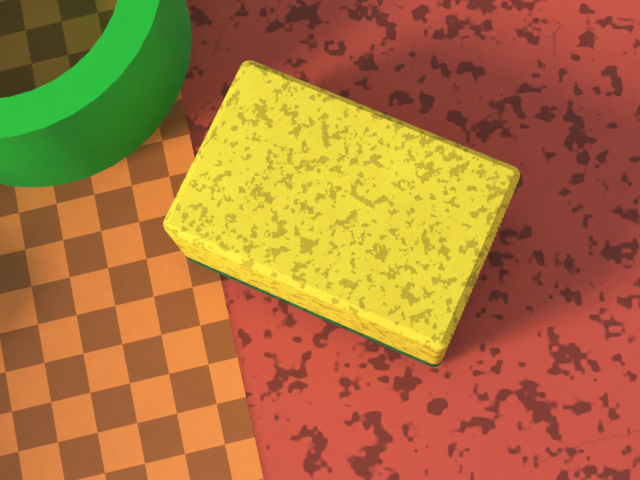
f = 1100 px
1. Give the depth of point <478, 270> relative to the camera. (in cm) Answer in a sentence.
Looking through the camera, point <478, 270> is about 30.3 centimeters away.
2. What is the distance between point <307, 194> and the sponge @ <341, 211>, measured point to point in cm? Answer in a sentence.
The vector from point <307, 194> to the sponge @ <341, 211> has a length of 1.1 centimeters.
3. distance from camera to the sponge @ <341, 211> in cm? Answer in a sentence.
The sponge @ <341, 211> lies at roughly 30.8 centimeters from the camera.
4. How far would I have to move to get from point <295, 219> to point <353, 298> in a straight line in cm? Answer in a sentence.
The 3D distance between point <295, 219> and point <353, 298> comes to 2.8 centimeters.
